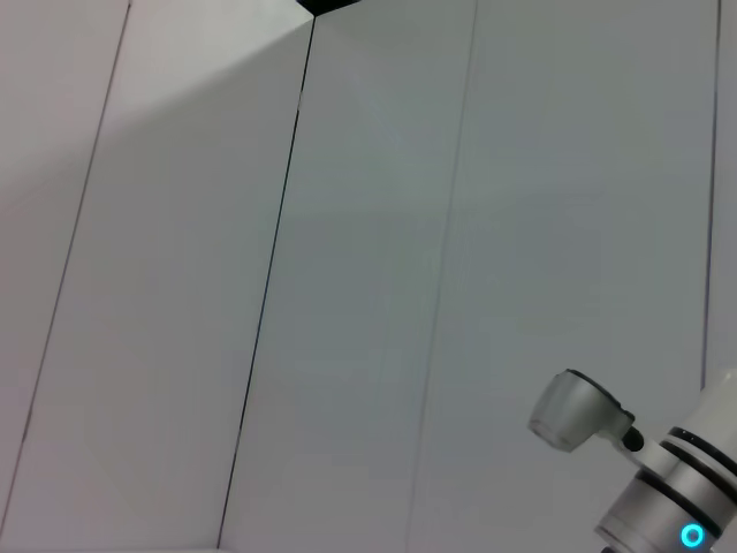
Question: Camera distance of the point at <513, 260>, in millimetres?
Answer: 999 millimetres from the camera.

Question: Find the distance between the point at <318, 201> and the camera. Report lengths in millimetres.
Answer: It's roughly 1291 millimetres from the lens.

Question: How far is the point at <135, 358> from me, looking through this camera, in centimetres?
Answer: The point at <135, 358> sits about 110.6 centimetres away.

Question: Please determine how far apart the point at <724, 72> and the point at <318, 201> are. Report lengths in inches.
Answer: Around 26.9 inches, point to point.

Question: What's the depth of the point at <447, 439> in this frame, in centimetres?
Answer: 99.8 centimetres.

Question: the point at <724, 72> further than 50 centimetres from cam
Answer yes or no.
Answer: Yes.

